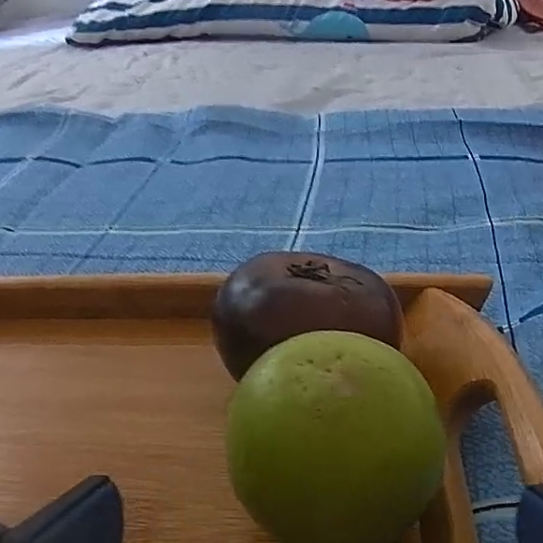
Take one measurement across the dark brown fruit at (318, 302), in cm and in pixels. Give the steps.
Actual size ≈ 6.3 cm
Edge pixels: (211, 322), (392, 289)
Size in pixels = √((392 - 211)² + (322 - 289)²) = 184 px
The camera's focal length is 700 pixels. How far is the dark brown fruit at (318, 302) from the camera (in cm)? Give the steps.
Depth = focal length · actual size / size in pixels = 700 · 6.3 / 184 = 24.0 cm
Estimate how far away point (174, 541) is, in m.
0.193
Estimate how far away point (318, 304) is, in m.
0.225
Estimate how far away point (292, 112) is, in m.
0.559
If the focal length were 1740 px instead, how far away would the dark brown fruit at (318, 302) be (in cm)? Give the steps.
Depth = focal length · actual size / size in pixels = 1740 · 6.3 / 184 = 59.6 cm
